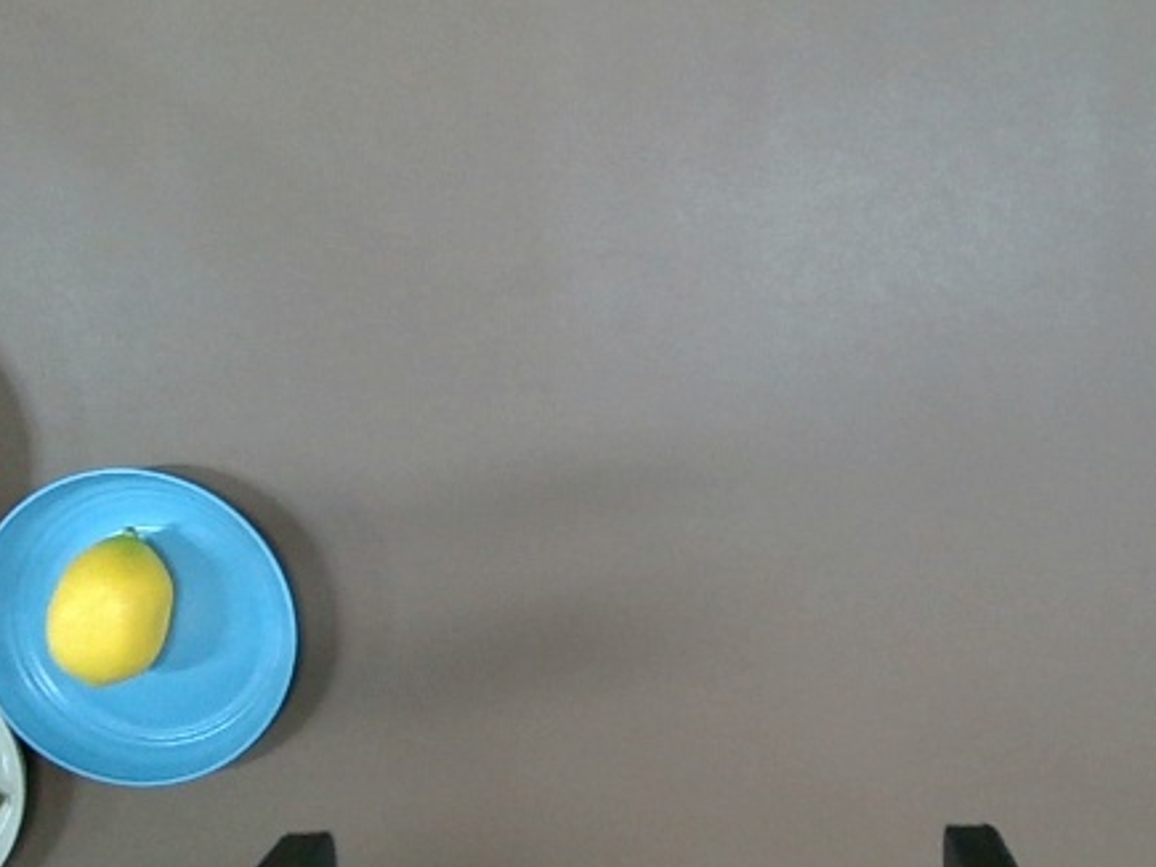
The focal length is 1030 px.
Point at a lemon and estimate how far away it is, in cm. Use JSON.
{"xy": [112, 610], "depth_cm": 57.9}
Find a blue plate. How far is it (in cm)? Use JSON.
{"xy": [232, 652], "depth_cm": 63.6}
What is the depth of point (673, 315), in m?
0.619
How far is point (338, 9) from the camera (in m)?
0.595
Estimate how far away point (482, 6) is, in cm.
59.5
